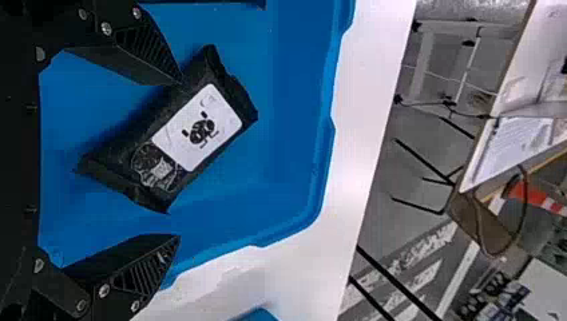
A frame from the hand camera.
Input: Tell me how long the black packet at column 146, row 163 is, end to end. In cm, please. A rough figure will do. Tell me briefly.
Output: I'd guess 13 centimetres.
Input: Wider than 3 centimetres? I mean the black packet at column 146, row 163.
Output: Yes
